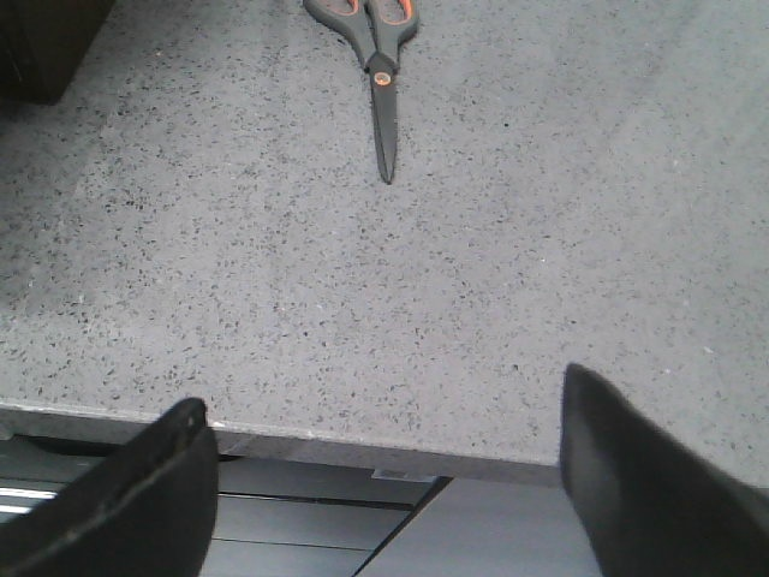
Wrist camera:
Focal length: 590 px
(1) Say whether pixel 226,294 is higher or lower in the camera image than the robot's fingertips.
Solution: higher
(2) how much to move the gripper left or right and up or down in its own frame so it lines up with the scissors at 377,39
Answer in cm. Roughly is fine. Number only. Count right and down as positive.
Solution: [-1, -8]
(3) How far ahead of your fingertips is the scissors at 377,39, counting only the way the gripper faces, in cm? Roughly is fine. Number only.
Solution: 33
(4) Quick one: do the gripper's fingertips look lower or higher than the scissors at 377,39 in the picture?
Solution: lower
